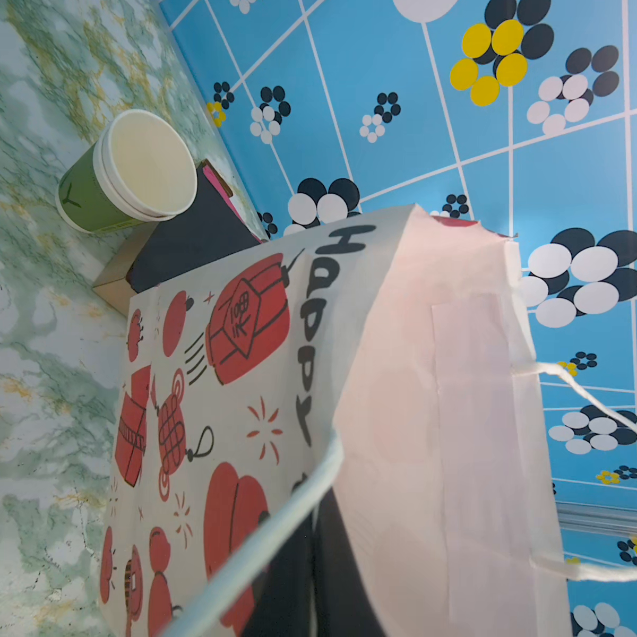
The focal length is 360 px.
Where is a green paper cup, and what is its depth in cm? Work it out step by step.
Position in the image: (130, 182)
Edges: (88, 232), (177, 133)
Span in pixels = √((177 − 88)² + (232 − 133)²) = 133 px
Real span ≈ 12.9 cm
Distance = focal length × real span ÷ span in pixels = 360 × 12.9 ÷ 133 = 34.9 cm
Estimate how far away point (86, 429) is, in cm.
36.5
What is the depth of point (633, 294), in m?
0.517
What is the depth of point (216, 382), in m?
0.149
